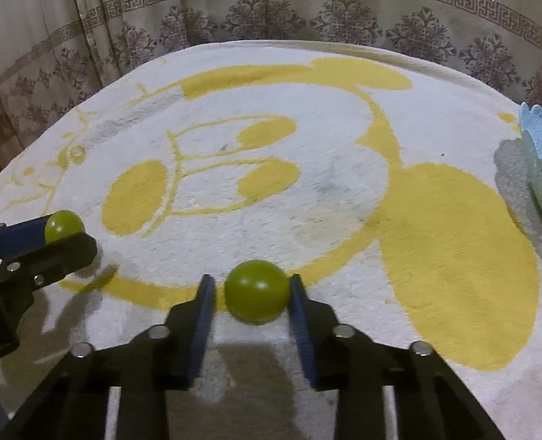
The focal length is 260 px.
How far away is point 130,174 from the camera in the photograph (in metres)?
0.195

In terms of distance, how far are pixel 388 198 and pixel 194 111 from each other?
20.4 cm

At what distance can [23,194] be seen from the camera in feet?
0.624

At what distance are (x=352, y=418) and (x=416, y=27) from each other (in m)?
0.552

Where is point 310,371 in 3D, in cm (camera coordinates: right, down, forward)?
(1.3, 4.7, 7.2)

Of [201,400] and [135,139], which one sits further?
[135,139]

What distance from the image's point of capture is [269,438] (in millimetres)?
85

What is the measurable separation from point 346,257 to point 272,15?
500 mm

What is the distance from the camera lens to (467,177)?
173 millimetres

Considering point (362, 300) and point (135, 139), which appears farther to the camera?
point (135, 139)

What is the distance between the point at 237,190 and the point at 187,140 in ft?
0.270

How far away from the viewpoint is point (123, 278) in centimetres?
13.7

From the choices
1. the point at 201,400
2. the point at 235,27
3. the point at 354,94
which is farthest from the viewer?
the point at 235,27

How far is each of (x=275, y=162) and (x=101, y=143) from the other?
0.632ft

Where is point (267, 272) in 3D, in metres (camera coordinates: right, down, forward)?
(-0.002, 0.023, 0.113)

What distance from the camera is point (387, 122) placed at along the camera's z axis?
22.6 centimetres

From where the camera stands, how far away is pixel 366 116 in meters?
0.233

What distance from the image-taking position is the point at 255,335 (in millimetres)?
117

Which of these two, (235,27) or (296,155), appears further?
(235,27)

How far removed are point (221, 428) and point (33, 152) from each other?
0.388m

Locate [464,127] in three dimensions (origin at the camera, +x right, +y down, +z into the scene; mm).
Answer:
(215, -99, 218)

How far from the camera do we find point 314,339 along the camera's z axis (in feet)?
0.261

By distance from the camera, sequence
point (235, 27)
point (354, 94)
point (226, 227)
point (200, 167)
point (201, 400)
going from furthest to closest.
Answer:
point (235, 27), point (354, 94), point (200, 167), point (226, 227), point (201, 400)
